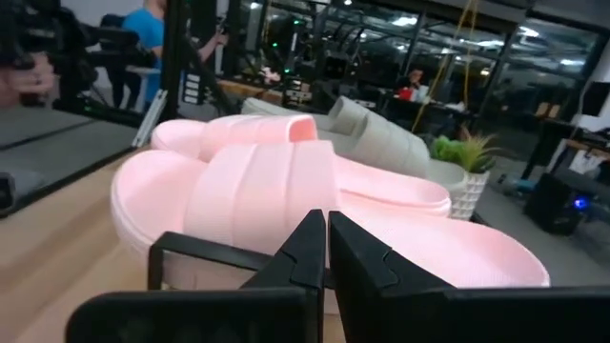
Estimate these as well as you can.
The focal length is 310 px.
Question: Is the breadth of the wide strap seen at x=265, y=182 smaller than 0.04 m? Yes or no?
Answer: no

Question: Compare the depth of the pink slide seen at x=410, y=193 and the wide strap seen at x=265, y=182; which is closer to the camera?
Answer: wide strap

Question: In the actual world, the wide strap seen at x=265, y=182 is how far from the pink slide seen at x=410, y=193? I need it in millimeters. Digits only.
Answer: 143

